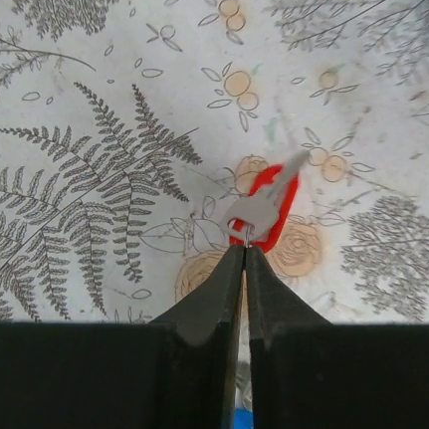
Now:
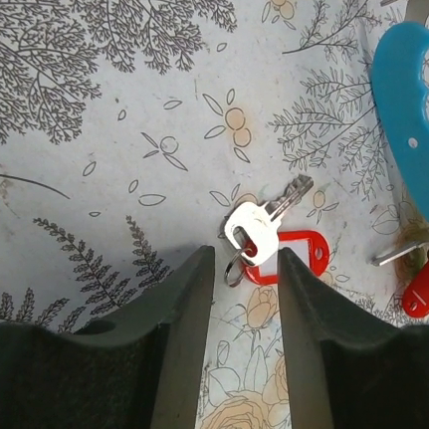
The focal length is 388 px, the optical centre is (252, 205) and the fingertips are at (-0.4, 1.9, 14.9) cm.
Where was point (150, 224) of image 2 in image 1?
[150, 91]
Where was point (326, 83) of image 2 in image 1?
out of view
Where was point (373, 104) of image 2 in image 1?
out of view
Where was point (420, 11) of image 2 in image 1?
out of view
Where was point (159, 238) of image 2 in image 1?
[156, 102]
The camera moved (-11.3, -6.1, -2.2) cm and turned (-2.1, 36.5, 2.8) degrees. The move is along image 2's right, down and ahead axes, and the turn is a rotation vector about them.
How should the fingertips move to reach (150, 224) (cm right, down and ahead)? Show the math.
Match in image 1: (150, 91)
Lens distortion: small
Without the rotation = (150, 91) rotated by (2.1, -36.5, -2.8) degrees = (-249, 23)
Parallax in x = -249 − 150 = -399 px
Pixels from centre = -249 − 252 = -501 px
Depth = (focal length × move right − pixels from centre × move ahead) ÷ parallax = (388 × (-11.3) − (-501) × (-2.2)) ÷ (-399) = (-4384.4 − 1102.2) ÷ (-399) = -5486.6 ÷ (-399) = 13.8 cm
Right of the camera = (x − centre x) × depth ÷ focal length = (150 − 252) × 13.8 ÷ 388 = -3.6 cm
Down from the camera = (y − centre y) × depth ÷ focal length = (224 − 205) × 13.8 ÷ 388 = 0.7 cm
Offset = (right, down, depth) − fingertips = (-3.6, 0.7, 13.8) − (-0.4, 1.9, 14.9) = (-3.2, -1.2, -1.1) cm
Between the fingers? maybe
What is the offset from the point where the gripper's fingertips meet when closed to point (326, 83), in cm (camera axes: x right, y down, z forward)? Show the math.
Match in image 1: out of view, so can't triangulate
Depth ≈ 18.7 cm
Right of the camera = (x − centre x) × depth ÷ focal length = (326 − 252) × 18.7 ÷ 388 = 3.6 cm
Down from the camera = (y − centre y) × depth ÷ focal length = (83 − 205) × 18.7 ÷ 388 = -5.9 cm
Offset = (right, down, depth) − fingertips = (3.6, -5.9, 18.7) − (-0.4, 1.9, 14.9) = (4.0, -7.8, 3.8) cm
Between the fingers? no
